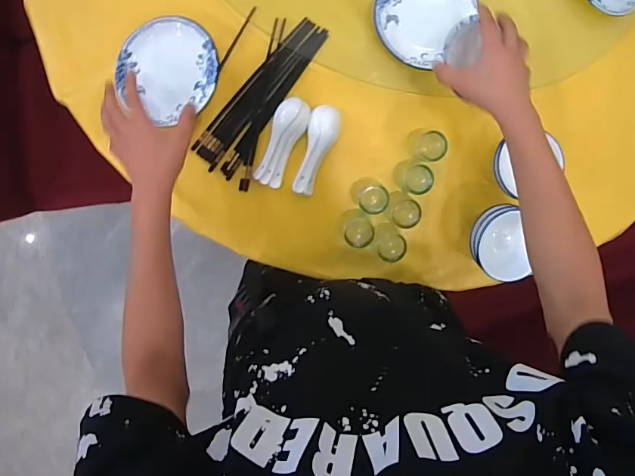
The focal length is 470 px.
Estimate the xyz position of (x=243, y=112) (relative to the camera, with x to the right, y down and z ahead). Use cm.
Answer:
(-11.2, -18.3, 66.7)

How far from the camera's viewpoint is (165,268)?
1.690 ft

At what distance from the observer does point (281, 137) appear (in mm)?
667

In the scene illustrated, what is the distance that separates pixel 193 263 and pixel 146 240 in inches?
38.42

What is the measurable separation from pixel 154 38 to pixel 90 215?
1.083 metres

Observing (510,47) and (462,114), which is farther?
(462,114)

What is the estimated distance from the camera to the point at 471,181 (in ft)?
2.281

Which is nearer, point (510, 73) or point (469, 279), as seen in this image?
point (510, 73)

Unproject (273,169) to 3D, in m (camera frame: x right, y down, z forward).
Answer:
(-0.066, -0.100, 0.684)

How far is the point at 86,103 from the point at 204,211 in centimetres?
27.2

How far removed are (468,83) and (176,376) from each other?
0.468 m

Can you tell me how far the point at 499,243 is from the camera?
653mm

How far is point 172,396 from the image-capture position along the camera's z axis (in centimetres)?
45.5

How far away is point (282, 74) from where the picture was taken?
0.655 meters

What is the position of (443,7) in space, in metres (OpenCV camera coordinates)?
(0.182, -0.335, 0.605)

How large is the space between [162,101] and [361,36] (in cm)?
30.8

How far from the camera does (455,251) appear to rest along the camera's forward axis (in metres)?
0.712

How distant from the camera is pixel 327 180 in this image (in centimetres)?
69.2

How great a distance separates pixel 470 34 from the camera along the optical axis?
0.557 meters

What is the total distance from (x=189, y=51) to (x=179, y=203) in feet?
0.761
